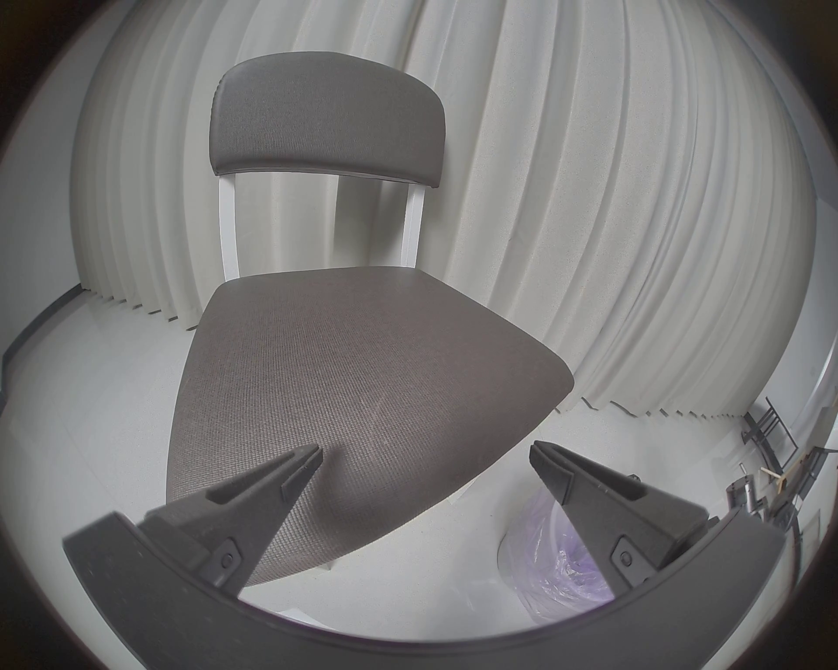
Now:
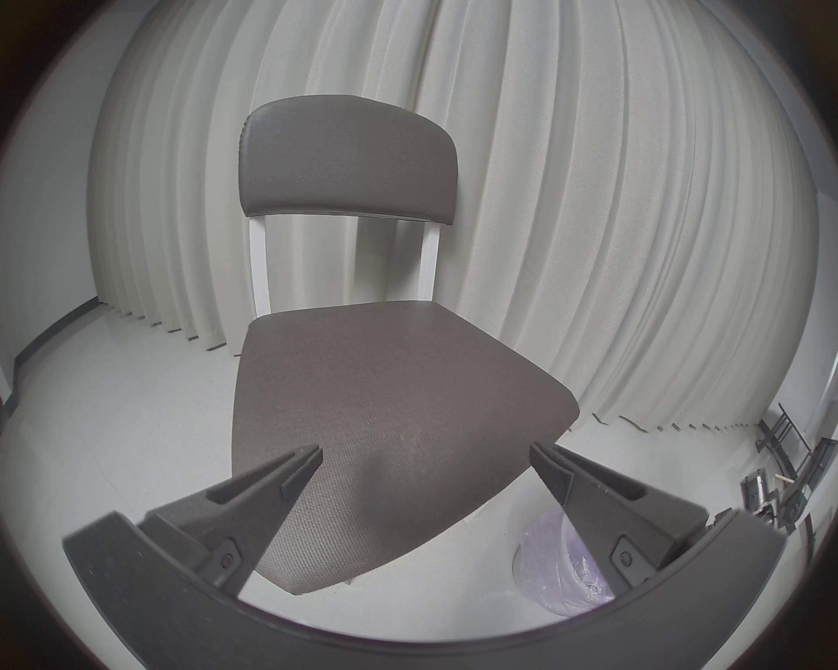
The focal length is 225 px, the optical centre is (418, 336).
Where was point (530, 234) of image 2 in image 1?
[523, 202]
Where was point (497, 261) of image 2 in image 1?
[486, 230]
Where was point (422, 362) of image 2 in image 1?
[397, 323]
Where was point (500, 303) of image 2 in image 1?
[489, 274]
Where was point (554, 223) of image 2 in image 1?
[548, 194]
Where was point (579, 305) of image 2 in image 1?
[572, 280]
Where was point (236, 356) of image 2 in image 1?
hidden
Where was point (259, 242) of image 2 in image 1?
[228, 202]
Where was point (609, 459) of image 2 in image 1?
[597, 441]
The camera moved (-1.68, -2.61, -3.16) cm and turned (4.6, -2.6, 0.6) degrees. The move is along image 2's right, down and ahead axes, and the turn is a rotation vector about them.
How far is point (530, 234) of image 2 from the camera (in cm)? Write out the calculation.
Match in image 1: (523, 202)
Lens distortion: too large to triangulate
Estimated depth ≈ 47.1 cm
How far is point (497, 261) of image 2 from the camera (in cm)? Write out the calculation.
Match in image 1: (486, 230)
Lens distortion: too large to triangulate
Estimated depth ≈ 55.3 cm
